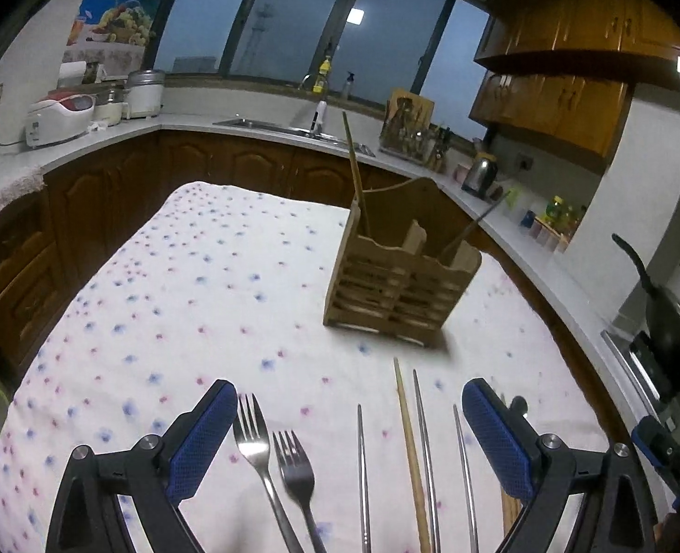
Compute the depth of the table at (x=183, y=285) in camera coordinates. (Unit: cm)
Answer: Roughly 38.0 centimeters from the viewpoint.
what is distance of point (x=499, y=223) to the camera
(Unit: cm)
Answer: 102.5 centimeters.
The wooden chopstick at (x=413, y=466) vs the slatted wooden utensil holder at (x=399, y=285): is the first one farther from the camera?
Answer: no
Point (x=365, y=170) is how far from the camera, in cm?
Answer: Somewhere near 143.0 centimeters.
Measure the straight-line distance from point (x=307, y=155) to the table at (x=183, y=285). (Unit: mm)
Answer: Around 1175 millimeters, point to point.
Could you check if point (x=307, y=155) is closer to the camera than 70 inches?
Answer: yes
